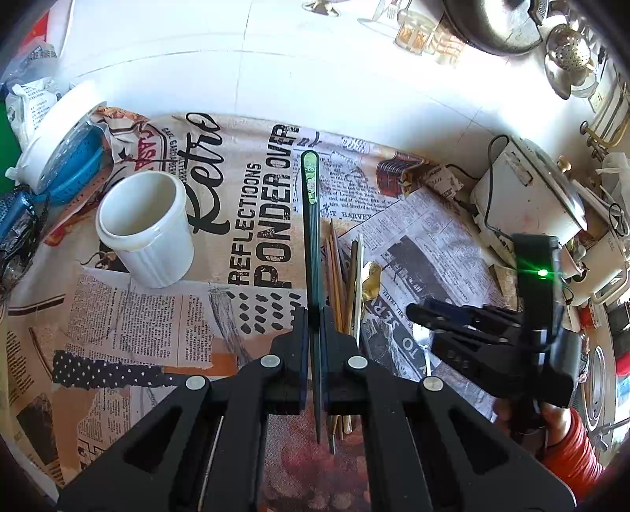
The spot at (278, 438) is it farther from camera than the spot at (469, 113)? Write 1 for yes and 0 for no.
0

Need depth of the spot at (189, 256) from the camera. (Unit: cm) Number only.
23.5

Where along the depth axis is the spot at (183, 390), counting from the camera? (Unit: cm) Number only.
6.0

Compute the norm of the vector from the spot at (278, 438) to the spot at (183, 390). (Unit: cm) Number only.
16.9

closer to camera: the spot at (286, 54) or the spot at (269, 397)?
spot at (269, 397)

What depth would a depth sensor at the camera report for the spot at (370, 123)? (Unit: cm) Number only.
38.0

